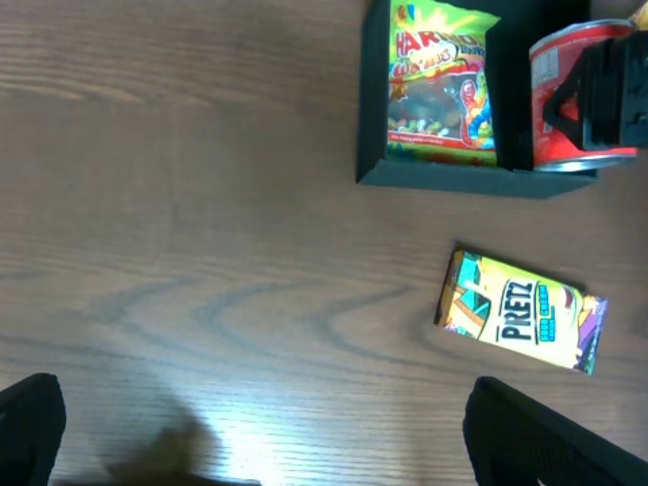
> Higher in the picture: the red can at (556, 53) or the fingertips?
In the picture, the red can at (556, 53) appears higher than the fingertips.
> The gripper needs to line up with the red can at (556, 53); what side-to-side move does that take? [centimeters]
Looks like 23 centimetres right.
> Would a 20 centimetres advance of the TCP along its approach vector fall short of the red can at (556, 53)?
yes
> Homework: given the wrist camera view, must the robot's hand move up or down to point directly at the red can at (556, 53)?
The answer is up.
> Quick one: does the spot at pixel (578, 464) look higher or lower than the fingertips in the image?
The spot at pixel (578, 464) is lower in the image.
